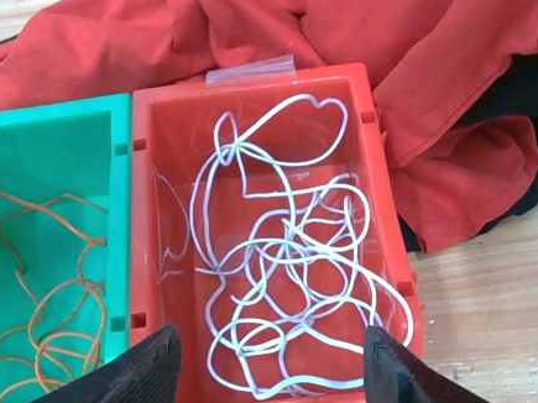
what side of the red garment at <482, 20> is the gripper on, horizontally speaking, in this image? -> left
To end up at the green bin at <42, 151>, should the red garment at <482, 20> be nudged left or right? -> left
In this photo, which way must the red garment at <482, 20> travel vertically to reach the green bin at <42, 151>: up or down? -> down
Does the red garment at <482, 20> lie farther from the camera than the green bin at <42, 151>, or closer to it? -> closer
